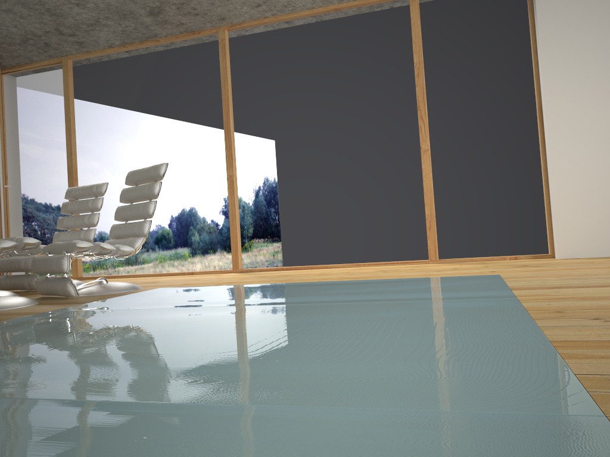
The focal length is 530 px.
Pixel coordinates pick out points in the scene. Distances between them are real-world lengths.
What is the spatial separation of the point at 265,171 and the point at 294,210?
485 mm

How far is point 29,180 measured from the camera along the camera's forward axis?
63.8ft

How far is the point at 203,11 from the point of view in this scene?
488cm

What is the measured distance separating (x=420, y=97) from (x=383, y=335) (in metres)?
3.44

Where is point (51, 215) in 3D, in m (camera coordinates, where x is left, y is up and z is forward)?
(9.64, -0.09, 20.07)

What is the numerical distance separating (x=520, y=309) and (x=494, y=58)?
318cm

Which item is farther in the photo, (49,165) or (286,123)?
(49,165)

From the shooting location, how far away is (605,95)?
4.15 m

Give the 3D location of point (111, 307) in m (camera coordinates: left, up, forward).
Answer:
(1.06, -0.52, 2.88)

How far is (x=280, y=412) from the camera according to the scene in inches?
39.0

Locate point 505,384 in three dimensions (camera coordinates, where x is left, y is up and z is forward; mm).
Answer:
(-406, -348, 1071)

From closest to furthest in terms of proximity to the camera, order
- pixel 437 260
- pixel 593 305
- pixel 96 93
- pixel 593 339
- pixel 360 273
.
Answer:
pixel 593 339 → pixel 593 305 → pixel 360 273 → pixel 437 260 → pixel 96 93

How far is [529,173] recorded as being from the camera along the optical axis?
14.6 ft

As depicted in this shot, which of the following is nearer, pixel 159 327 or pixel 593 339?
pixel 593 339

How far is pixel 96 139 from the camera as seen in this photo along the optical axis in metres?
5.67

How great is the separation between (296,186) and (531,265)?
2188 mm

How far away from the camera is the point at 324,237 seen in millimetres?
4929

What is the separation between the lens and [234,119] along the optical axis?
17.1 ft

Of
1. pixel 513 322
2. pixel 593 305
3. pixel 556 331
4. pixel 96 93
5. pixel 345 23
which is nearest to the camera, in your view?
pixel 556 331

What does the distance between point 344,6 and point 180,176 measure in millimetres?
2296

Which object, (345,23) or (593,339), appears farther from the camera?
(345,23)

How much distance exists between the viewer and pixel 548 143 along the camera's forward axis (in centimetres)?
426

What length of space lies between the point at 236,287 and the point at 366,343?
2147mm
